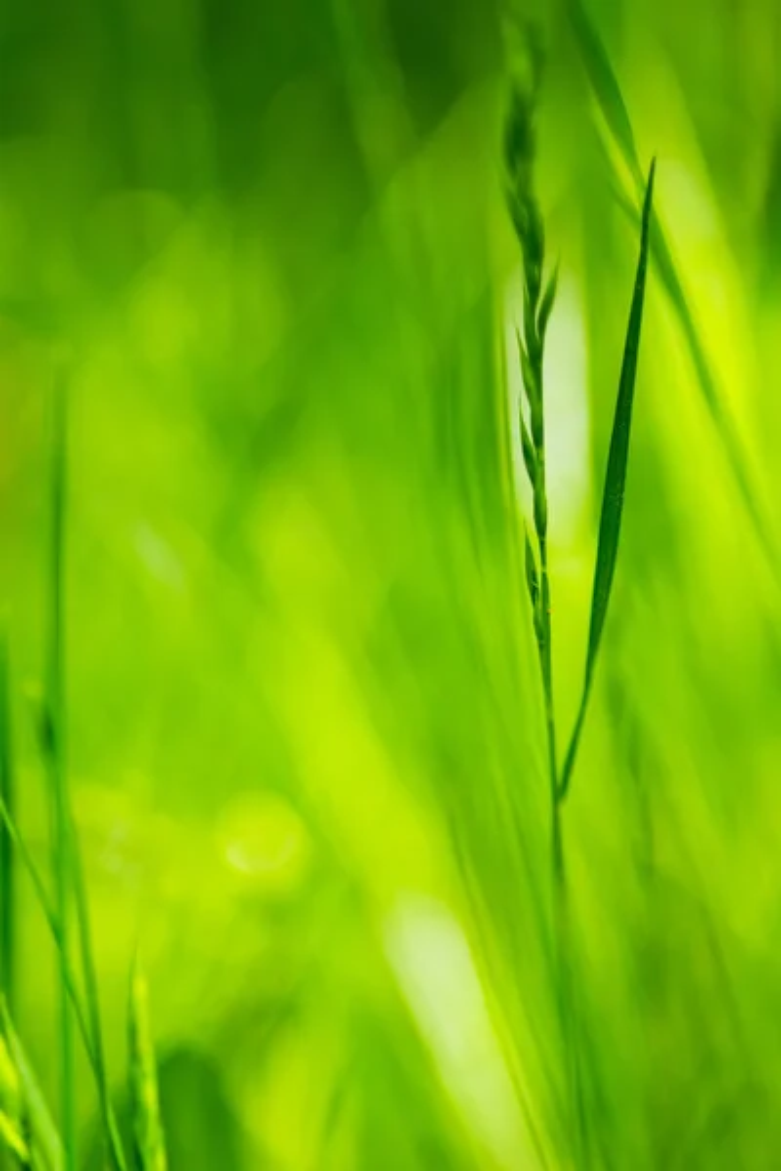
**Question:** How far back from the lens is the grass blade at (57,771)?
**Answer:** 35.0 cm.

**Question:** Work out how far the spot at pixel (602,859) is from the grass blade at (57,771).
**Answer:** 11.6 cm.

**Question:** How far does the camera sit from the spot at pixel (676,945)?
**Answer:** 40.5 cm.

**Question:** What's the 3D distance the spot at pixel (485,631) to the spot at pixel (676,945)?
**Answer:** 6.6 cm.

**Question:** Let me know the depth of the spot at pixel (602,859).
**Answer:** 42.0 cm.

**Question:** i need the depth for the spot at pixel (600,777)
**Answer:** 43.0 cm.

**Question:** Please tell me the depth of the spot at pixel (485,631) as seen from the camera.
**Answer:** 41.5 cm.

